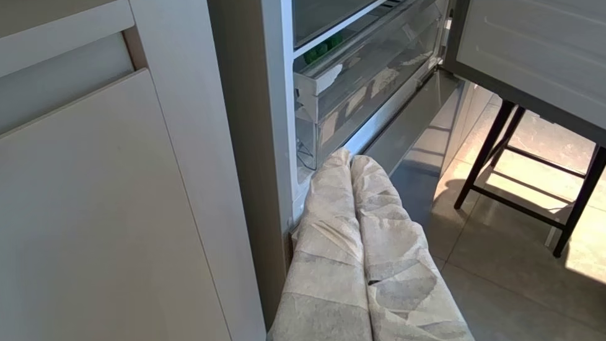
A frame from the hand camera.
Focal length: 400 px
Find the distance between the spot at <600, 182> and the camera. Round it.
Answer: 66 in, roughly.
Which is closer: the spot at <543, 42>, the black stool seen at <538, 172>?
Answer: The spot at <543, 42> is closer.
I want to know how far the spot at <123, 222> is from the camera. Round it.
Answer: That's 13 in.
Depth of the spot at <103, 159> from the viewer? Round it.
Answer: 11 in.
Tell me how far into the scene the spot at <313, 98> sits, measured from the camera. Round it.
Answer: About 18 in from the camera.
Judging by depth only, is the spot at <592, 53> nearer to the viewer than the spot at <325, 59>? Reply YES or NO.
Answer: NO
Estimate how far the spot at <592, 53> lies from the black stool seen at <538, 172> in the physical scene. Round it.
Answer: Roughly 47 in in a straight line.
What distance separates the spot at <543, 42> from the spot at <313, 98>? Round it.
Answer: Around 20 in.
